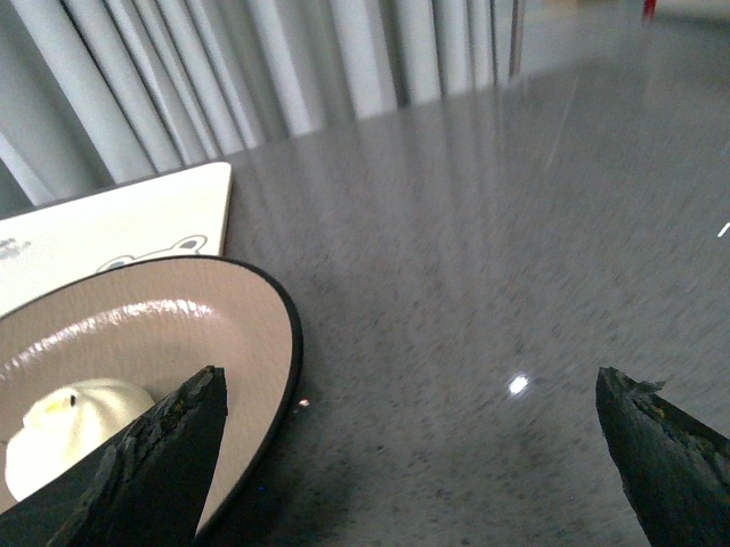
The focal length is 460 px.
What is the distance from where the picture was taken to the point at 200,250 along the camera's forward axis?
41.6 cm

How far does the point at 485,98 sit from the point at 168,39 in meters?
0.448

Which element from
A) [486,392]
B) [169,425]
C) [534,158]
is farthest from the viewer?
[534,158]

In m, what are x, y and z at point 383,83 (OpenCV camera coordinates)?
(0.024, -0.262, 0.607)

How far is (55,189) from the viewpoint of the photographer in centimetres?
59.0

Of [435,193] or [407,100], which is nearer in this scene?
[435,193]

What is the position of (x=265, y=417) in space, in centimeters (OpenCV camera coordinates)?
(-4.1, 5.7, 18.6)

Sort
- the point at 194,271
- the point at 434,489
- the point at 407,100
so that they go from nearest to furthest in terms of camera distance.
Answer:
the point at 434,489 → the point at 194,271 → the point at 407,100

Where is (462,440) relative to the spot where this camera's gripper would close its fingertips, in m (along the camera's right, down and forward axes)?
(0.038, 0.053, 0.112)

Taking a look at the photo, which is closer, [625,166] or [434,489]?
[434,489]

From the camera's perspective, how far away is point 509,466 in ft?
0.648

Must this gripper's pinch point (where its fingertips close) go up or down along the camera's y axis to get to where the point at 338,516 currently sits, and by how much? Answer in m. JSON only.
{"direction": "down", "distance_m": 0.078}

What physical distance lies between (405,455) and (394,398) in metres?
0.035

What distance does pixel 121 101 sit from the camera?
556 millimetres

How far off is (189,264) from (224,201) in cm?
23.0

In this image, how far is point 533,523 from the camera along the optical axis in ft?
0.578

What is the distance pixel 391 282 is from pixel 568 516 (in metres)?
0.190

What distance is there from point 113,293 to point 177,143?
366mm

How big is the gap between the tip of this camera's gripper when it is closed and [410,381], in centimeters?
15.3

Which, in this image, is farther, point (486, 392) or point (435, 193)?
point (435, 193)

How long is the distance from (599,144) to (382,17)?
0.311 m

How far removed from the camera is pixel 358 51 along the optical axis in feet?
1.916

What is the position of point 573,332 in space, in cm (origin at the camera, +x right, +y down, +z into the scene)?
(11.9, 3.0, 25.9)

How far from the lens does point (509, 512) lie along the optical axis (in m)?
0.181

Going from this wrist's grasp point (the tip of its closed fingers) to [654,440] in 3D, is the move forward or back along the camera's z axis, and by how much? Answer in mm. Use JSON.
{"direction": "back", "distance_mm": 19}

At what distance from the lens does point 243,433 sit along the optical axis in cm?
18.5

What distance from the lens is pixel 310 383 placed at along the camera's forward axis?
25.9cm
